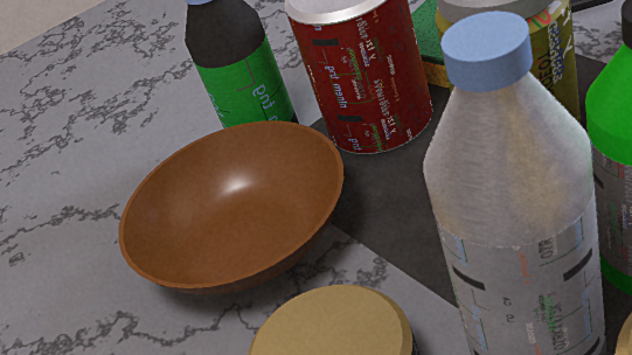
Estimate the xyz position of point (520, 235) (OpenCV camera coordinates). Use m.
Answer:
(0.076, 0.022, 0.307)

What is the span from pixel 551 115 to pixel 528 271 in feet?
0.21

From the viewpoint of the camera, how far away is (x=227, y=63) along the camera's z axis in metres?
0.53

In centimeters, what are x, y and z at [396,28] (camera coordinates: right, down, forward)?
(4.8, -8.9, 49.8)

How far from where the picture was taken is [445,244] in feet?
1.11

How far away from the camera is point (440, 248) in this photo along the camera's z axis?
1.546 ft

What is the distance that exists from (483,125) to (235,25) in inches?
10.55

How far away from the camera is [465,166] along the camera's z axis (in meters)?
0.30

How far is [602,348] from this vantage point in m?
0.38

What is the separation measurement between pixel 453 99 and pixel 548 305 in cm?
9.7

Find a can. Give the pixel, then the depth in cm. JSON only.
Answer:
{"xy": [361, 53], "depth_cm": 49.5}

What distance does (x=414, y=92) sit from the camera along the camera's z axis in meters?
0.53

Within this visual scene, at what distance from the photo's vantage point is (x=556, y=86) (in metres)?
0.41

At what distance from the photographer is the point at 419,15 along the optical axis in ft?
2.02
